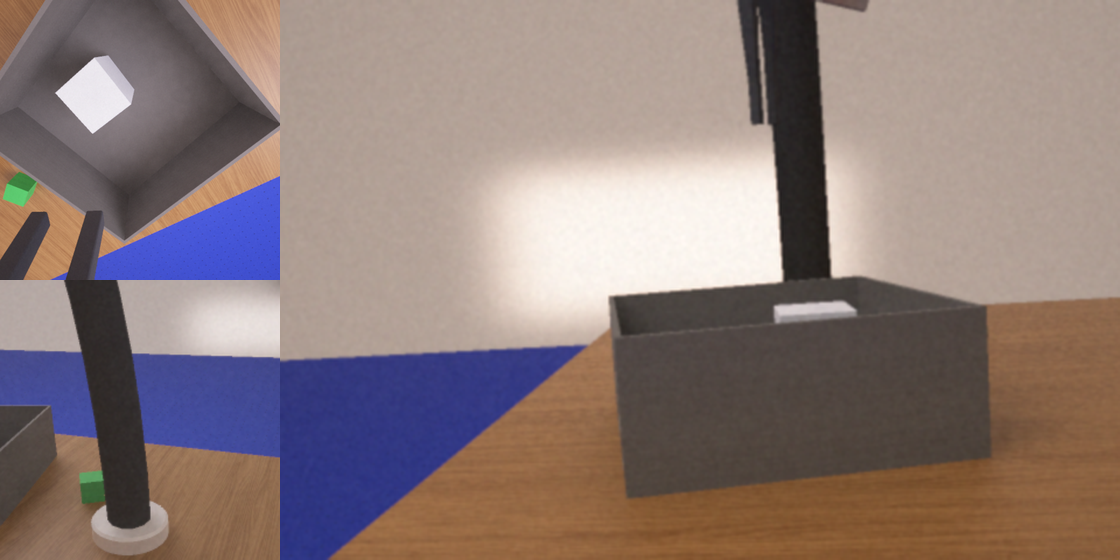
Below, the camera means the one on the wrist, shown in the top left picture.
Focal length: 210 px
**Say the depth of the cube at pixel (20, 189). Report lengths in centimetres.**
28.9 cm

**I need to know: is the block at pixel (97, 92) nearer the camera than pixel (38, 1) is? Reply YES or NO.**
YES

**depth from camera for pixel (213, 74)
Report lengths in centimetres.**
25.1 cm

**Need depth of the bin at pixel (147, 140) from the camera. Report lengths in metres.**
0.287 m

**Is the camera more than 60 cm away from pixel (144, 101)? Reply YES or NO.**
NO

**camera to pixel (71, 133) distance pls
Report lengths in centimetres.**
28.4 cm

